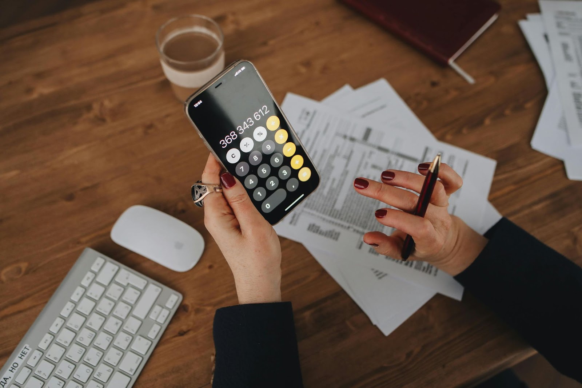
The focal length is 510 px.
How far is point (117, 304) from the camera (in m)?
0.54
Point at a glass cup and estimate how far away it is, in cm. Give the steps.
Position in the image: (190, 52)
Endpoints: (183, 101), (194, 14)
Size in pixels = √((194 − 183)² + (101 − 14)²) = 88 px
Real size ≈ 10.6 cm
Distance from the camera = focal length × real size ÷ size in pixels = 510 × 10.6 ÷ 88 = 61.4 cm
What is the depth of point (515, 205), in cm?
63.0
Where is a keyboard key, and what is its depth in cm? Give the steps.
Position in the image: (147, 301)
Endpoints: (136, 316), (156, 285)
Size in pixels = √((156 − 136)² + (316 − 285)²) = 37 px
Real size ≈ 4.0 cm
Distance from the camera = focal length × real size ÷ size in pixels = 510 × 4.0 ÷ 37 = 55.1 cm
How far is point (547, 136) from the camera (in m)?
0.67
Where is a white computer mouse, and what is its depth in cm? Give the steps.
Position in the image: (159, 237)
Endpoints: (117, 220), (200, 255)
Size in pixels = √((200 − 117)² + (255 − 220)²) = 90 px
Real size ≈ 10.2 cm
Distance from the camera = focal length × real size ÷ size in pixels = 510 × 10.2 ÷ 90 = 57.8 cm
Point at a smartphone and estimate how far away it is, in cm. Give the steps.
Position in the image: (254, 139)
Endpoints: (213, 78), (295, 205)
Size in pixels = √((295 − 213)² + (205 − 78)²) = 151 px
Real size ≈ 16.2 cm
Distance from the camera = focal length × real size ÷ size in pixels = 510 × 16.2 ÷ 151 = 54.7 cm
